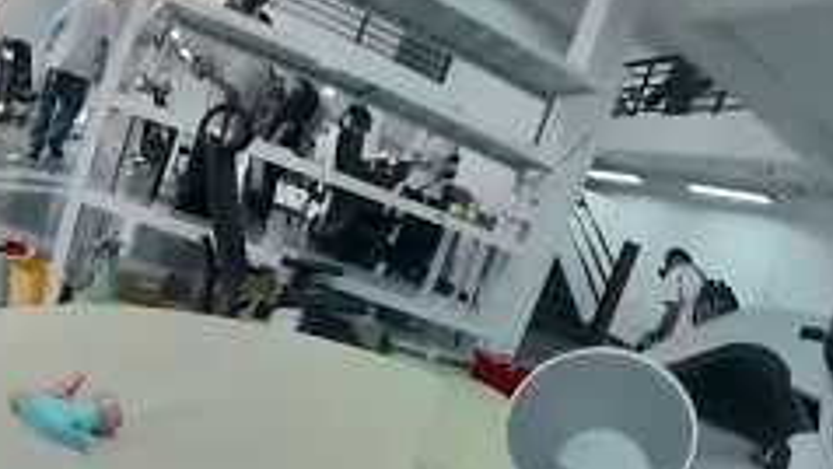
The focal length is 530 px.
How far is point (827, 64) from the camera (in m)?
2.81
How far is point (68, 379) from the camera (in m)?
0.39
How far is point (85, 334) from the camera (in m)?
0.51
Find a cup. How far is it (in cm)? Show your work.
Pixel: (603, 442)
Edges: (509, 457), (696, 410)
Size in the image = √((696 - 509)² + (457 - 410)²) = 193 px
Physical size ≈ 7.9 cm
Depth = focal length · physical size / size in the image = 530 · 7.9 / 193 = 21.7 cm
